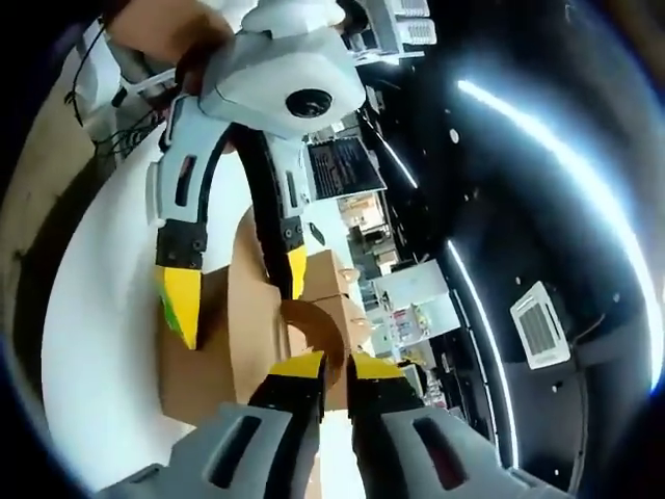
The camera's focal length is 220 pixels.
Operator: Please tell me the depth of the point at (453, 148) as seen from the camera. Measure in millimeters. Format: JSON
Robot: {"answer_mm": 2774}
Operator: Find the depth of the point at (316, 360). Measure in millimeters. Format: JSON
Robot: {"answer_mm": 95}
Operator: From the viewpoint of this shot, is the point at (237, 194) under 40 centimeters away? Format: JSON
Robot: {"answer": true}
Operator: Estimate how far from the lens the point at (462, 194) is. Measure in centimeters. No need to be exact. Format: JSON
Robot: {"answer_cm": 303}
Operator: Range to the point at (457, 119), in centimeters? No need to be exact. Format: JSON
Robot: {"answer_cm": 234}
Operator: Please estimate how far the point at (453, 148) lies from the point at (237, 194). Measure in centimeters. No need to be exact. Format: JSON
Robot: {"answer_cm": 351}
